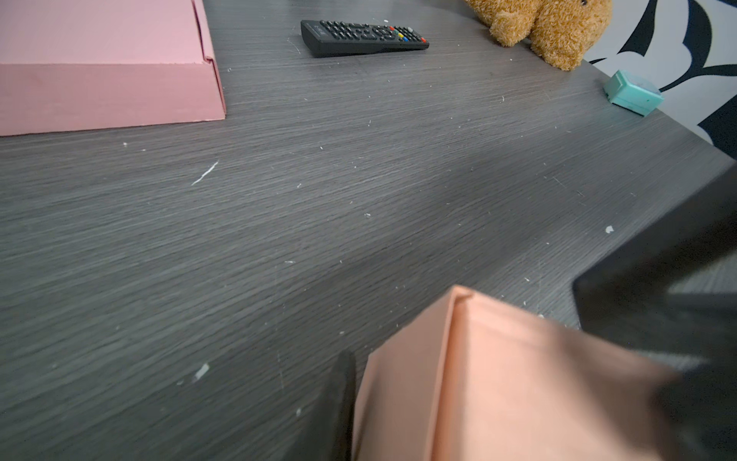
Relative to the black remote at (331,37), does the gripper go toward or away from it when sliding slightly right in the camera's view?
Answer: Away from.
Is the cardboard at (103,64)'s pixel x-coordinate greater than half the image width?
Answer: No.
Of the two upright gridlines in a rule-of-thirds overlay, which one, right or left, is more distant from the cardboard at (103,64)?
Answer: Right.
If someone wants the gripper to back off from the black remote at (331,37), which way, left or right, should they move it in the camera's view?
Answer: Right.
